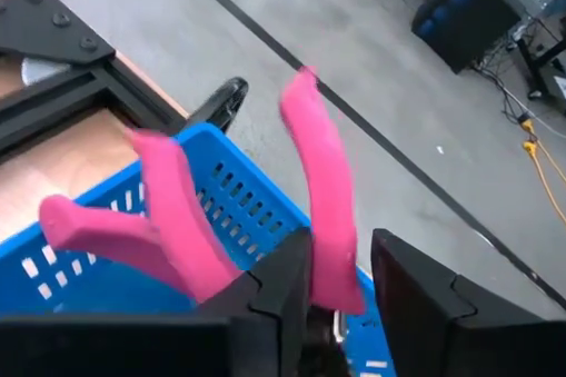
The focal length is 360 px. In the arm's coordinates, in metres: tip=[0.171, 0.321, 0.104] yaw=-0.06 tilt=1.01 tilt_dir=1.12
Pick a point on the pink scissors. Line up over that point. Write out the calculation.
Pink scissors: at (319, 205)
Spot straight below the gripper: (339, 243)
Offset right in the image ≈ -0.013 m
Offset up in the image ≈ 0.005 m
Image right, in the arm's axes = (cos(yaw), sin(yaw)) = (cos(-0.06), sin(-0.06)) = (0.998, -0.060)
Image up, in the arm's axes = (-sin(yaw), cos(yaw)) = (0.060, 0.998)
Move = offset right × image right + offset up × image up = -0.013 × (0.998, -0.060) + 0.005 × (0.060, 0.998) = (-0.013, 0.006) m
Goal = tip + move = (0.171, 0.321) + (-0.013, 0.006) = (0.158, 0.327) m
Distance to move = √((-0.013)² + 0.006²) = 0.014 m
Lined up before moving (within 0.02 m)? 0.014 < 0.02, so yes
